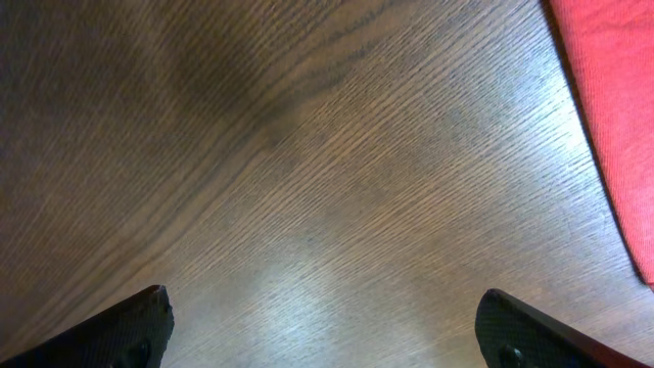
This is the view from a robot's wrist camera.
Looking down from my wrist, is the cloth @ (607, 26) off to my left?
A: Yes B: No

B: No

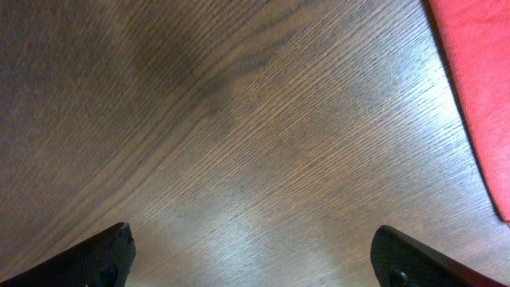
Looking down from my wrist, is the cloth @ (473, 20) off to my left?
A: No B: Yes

A: No

